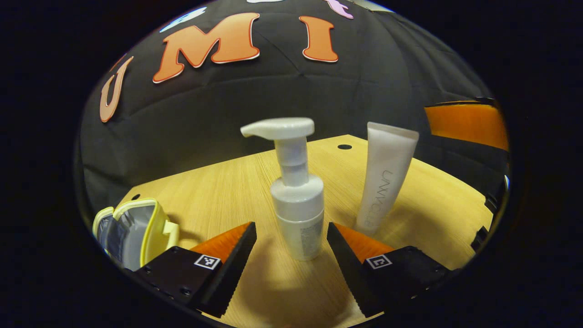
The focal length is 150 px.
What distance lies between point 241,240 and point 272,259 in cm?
11.6

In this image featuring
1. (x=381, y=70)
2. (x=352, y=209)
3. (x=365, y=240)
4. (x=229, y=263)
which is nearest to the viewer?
(x=229, y=263)

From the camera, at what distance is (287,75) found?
1.428 feet

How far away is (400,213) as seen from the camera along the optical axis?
0.217 meters

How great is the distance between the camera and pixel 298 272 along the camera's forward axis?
0.499ft

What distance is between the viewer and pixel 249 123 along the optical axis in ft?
1.627

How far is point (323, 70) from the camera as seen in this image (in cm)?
46.4

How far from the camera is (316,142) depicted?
24.01 inches

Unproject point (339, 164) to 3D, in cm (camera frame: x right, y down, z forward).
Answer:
(14.7, -0.5, 42.3)

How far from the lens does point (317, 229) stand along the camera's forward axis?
13.3 centimetres

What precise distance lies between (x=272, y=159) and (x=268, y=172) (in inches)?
3.66

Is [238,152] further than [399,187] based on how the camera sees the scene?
Yes

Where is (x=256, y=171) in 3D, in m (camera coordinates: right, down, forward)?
(-0.106, 0.021, 0.449)

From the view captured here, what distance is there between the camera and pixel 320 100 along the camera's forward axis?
53.8 centimetres

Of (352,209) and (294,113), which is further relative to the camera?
(294,113)

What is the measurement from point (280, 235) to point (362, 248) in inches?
6.63

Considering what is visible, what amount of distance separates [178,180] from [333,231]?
22.37 inches

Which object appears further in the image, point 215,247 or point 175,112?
point 175,112

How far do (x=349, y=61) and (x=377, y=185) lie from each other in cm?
68.4

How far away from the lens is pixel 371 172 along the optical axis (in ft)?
0.467

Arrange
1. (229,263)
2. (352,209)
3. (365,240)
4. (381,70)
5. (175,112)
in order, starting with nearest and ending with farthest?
1. (229,263)
2. (365,240)
3. (352,209)
4. (175,112)
5. (381,70)

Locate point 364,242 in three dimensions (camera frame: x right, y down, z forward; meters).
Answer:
(0.062, 0.072, 0.095)

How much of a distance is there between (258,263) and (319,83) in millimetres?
655
